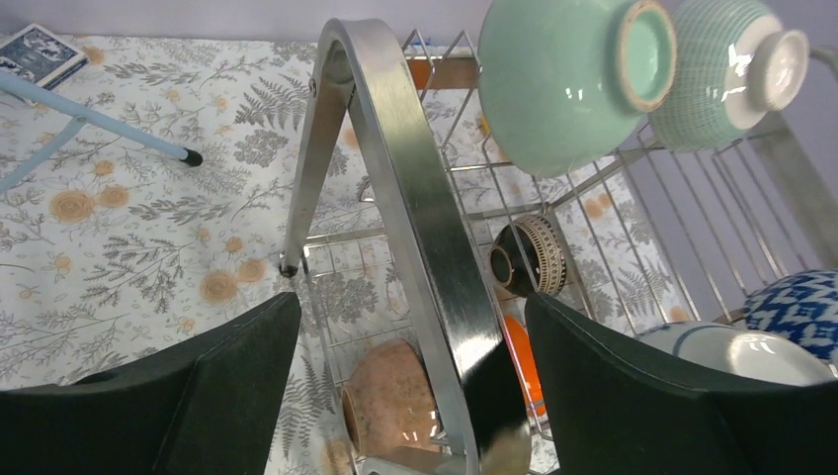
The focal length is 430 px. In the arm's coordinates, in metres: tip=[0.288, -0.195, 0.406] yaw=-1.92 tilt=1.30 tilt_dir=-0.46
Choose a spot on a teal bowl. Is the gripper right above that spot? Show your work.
Teal bowl: at (577, 54)
Going straight down, the gripper lands at: (414, 295)
Offset right in the image ≈ 0.074 m
Offset up in the image ≈ 0.118 m
Image right, in the arm's axes = (cos(yaw), sin(yaw)) = (cos(-1.92), sin(-1.92)) = (-0.342, -0.940)
Image up, in the arm's axes = (-sin(yaw), cos(yaw)) = (0.940, -0.342)
Move = offset right × image right + offset up × image up = 0.074 × (-0.342, -0.940) + 0.118 × (0.940, -0.342) = (0.086, -0.110) m
Goal = tip + move = (0.288, -0.195) + (0.086, -0.110) = (0.374, -0.305) m
Distance to move = √(0.086² + (-0.110)²) = 0.140 m
Lined up (within 0.02 m)? 0.140 ≥ 0.02, so no
